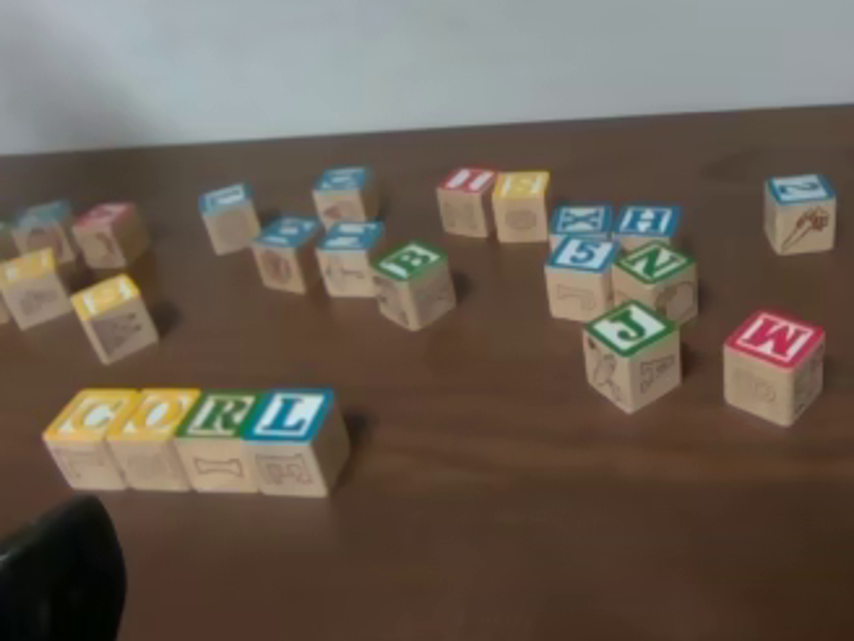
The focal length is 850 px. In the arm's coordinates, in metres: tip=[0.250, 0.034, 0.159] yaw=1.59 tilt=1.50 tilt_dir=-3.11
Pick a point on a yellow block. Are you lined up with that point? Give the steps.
Yellow block: at (100, 405)
Spot straight below the gripper: below the image
Gap right in the image ≈ -0.200 m
Gap up in the image ≈ 0.214 m
Image right, in the arm's axes = (cos(yaw), sin(yaw)) = (cos(1.59), sin(1.59)) = (-0.019, 1.000)
Image up, in the arm's axes = (-sin(yaw), cos(yaw)) = (-1.000, -0.019)
Move = gap right × image right + gap up × image up = -0.200 × (-0.019, 1.000) + 0.214 × (-1.000, -0.019) = (-0.210, -0.204) m
New position = tip + move = (0.250, 0.034) + (-0.210, -0.204) = (0.040, -0.170) m
Length of the move = √((-0.210)² + (-0.204)²) = 0.293 m
Lined up (within 0.02 m)? 0.293 ≥ 0.02, so no
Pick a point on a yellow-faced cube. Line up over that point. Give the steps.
Yellow-faced cube: at (522, 186)
Spot straight below the gripper: below the image
Gap right in the image ≈ -0.020 m
Gap up in the image ≈ 0.368 m
Image right, in the arm's axes = (cos(yaw), sin(yaw)) = (cos(1.59), sin(1.59)) = (-0.019, 1.000)
Image up, in the arm's axes = (-sin(yaw), cos(yaw)) = (-1.000, -0.019)
Move = gap right × image right + gap up × image up = -0.020 × (-0.019, 1.000) + 0.368 × (-1.000, -0.019) = (-0.368, -0.027) m
New position = tip + move = (0.250, 0.034) + (-0.368, -0.027) = (-0.118, 0.007) m
Length of the move = √((-0.368)² + (-0.027)²) = 0.369 m
Lined up before the move (within 0.02 m)? 0.369 ≥ 0.02, so no
